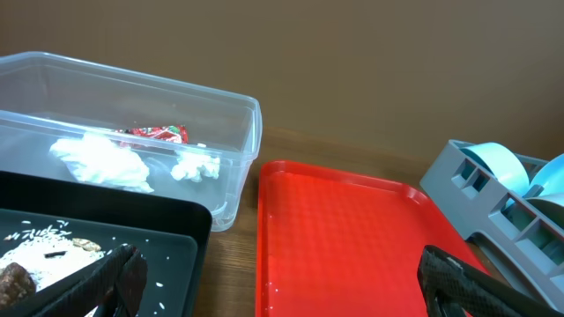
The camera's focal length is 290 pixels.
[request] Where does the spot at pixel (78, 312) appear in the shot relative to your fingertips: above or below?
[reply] below
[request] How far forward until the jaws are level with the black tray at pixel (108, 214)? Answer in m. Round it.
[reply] 0.17 m
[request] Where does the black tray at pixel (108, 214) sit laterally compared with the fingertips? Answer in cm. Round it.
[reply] left 18 cm
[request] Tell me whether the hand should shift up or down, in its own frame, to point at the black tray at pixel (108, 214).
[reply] down
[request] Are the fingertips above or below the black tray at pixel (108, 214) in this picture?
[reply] below
